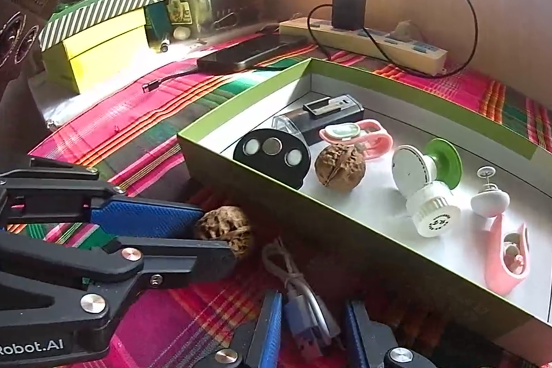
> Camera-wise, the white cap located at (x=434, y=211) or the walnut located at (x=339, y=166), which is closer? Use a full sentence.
In the depth comparison of the white cap located at (x=434, y=211) and the walnut located at (x=339, y=166), the closer one is the white cap.
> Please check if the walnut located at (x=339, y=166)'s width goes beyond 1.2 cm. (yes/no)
yes
